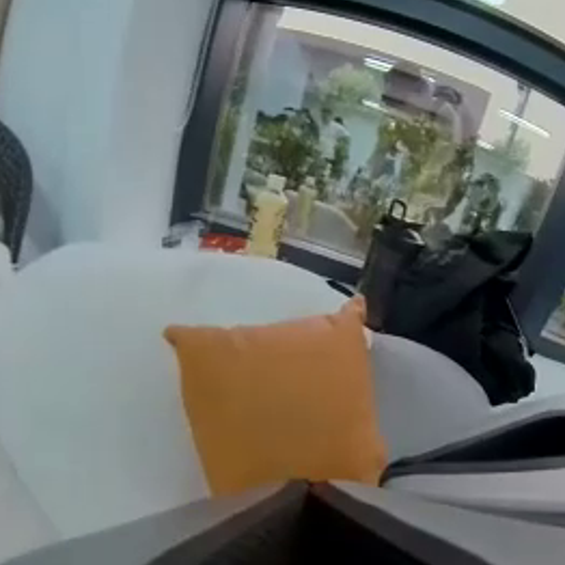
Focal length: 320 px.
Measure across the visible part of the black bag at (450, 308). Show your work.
True span ≈ 26.1 cm
Edge pixels: (361, 293), (516, 319)
Span in pixels = √((516 − 361)² + (319 − 293)²) = 157 px
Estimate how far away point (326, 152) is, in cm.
76.2
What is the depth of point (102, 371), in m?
0.273
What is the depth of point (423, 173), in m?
0.743
